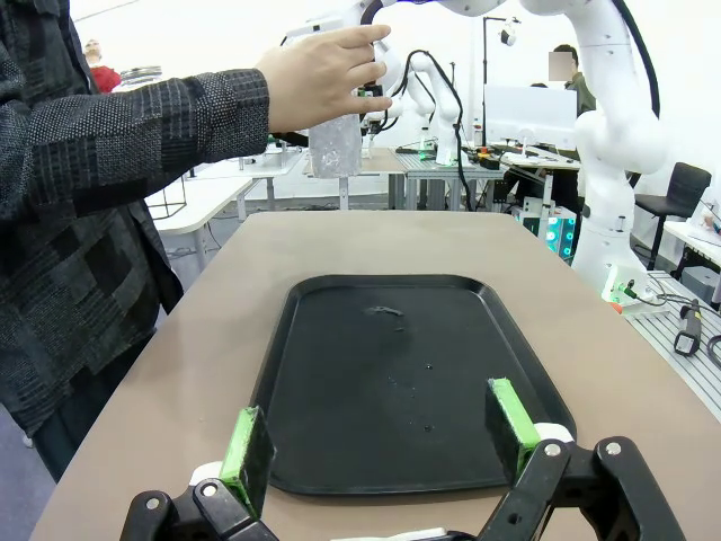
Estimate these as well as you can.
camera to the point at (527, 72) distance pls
310.0 cm.

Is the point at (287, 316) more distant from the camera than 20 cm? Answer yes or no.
Yes.

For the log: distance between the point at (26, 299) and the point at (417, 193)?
265.0 cm.

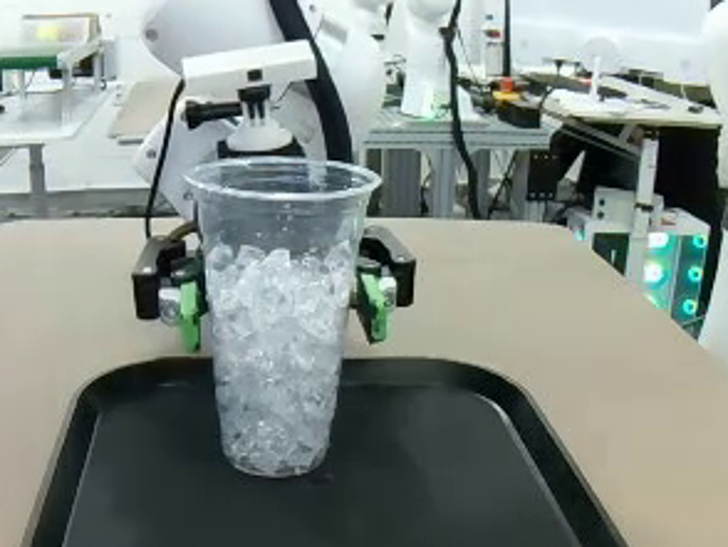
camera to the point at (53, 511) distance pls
38.4 cm.

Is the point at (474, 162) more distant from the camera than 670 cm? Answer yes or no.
No.

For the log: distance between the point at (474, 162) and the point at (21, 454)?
235.4 cm.

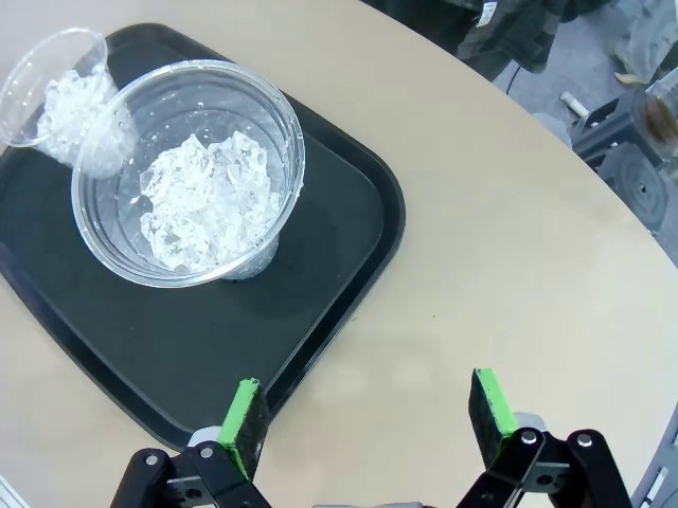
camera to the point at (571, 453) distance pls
8.0 cm.

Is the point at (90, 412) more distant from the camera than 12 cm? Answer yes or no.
Yes.

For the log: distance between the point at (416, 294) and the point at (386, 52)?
23.3 cm.

